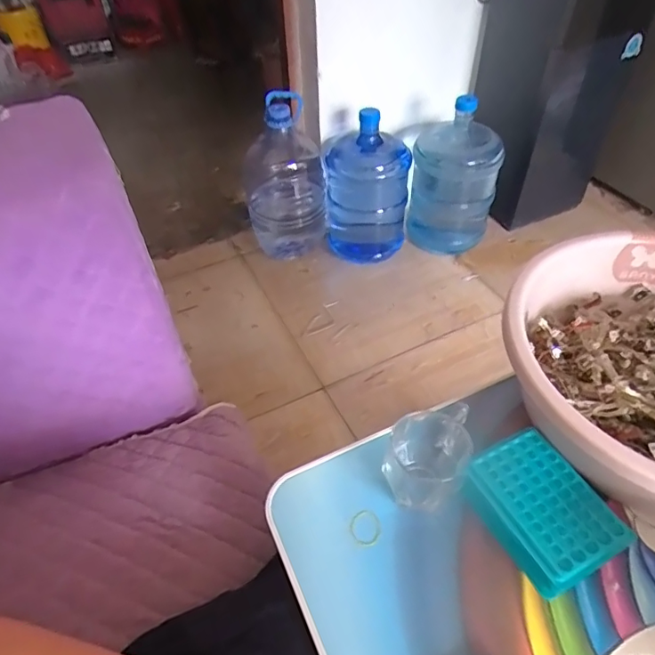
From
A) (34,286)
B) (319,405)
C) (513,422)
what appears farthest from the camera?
(319,405)

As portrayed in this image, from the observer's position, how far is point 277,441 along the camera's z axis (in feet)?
3.871

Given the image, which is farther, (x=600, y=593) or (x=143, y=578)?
(x=143, y=578)

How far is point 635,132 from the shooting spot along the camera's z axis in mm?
1538

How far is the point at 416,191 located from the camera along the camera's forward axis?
1.605 metres

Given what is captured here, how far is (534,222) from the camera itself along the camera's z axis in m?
1.603

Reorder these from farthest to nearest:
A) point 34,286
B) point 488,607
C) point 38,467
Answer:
point 38,467
point 34,286
point 488,607

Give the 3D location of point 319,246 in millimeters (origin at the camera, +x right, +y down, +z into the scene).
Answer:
(-24, -255, 1576)

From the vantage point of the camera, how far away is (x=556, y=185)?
5.214 feet

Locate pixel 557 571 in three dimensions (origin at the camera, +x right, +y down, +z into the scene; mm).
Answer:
(196, 208, 424)

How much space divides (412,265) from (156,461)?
1091 mm

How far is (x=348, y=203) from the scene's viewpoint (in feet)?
4.861

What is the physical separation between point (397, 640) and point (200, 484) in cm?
28.6

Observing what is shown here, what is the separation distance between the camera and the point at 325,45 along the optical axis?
4.495 ft

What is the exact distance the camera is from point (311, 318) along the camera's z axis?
1.374m

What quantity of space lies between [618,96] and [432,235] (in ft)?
2.255

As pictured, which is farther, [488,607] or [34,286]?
[34,286]

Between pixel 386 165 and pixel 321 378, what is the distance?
596 millimetres

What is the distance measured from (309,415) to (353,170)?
70.5 cm

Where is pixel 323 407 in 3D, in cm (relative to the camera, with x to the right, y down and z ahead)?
(-1.0, 19.6, 122.3)

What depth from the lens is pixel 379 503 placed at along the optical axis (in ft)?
1.656

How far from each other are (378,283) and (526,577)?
109.2cm

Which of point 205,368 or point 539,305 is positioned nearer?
point 539,305
